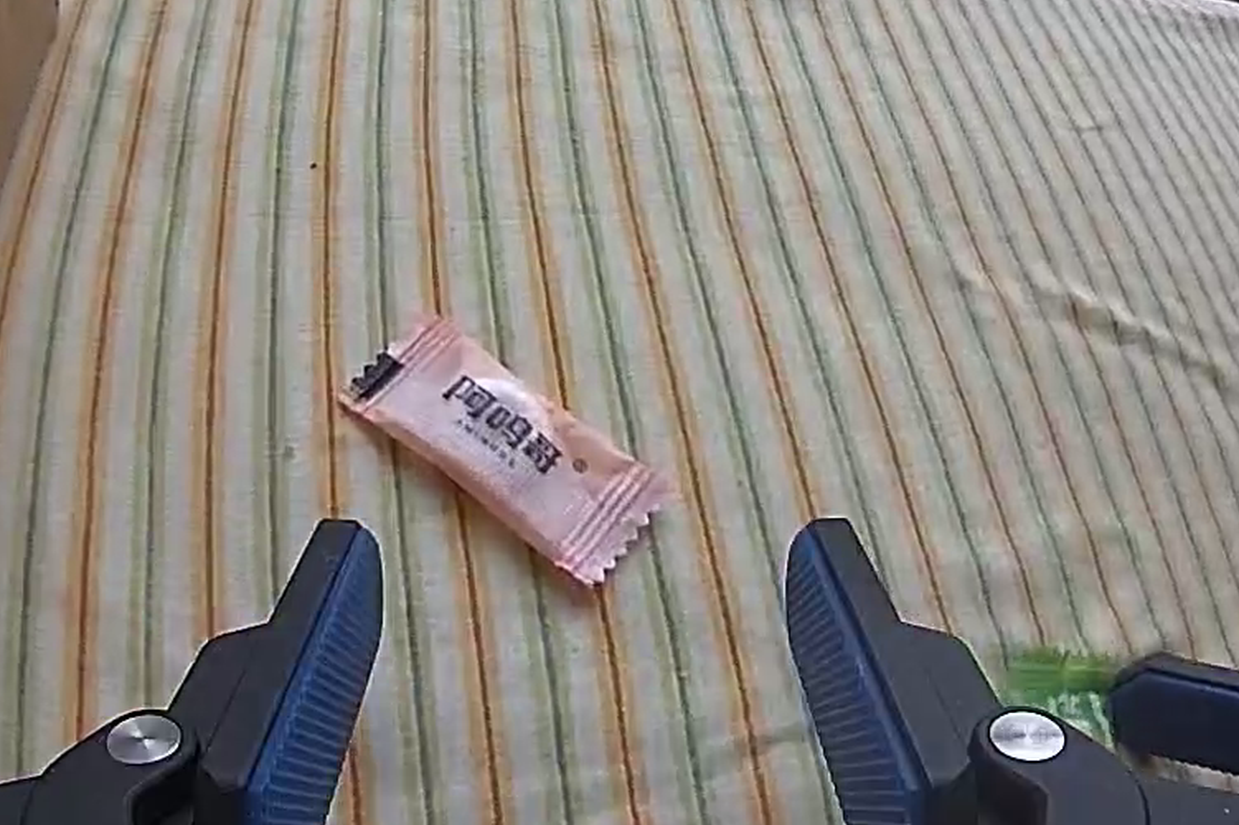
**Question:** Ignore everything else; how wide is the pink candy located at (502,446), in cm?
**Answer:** Approximately 2 cm.

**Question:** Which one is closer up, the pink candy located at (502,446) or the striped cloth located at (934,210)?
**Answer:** The pink candy, it seems.

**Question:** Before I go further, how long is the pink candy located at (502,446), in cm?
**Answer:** Roughly 5 cm.

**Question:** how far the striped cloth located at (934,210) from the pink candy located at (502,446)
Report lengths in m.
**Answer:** ~0.11 m

